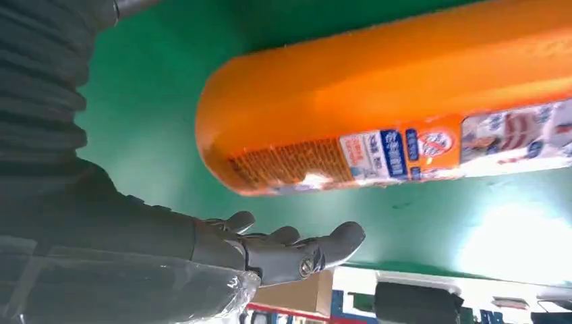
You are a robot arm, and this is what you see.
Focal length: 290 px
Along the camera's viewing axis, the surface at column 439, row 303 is 29 inches out.
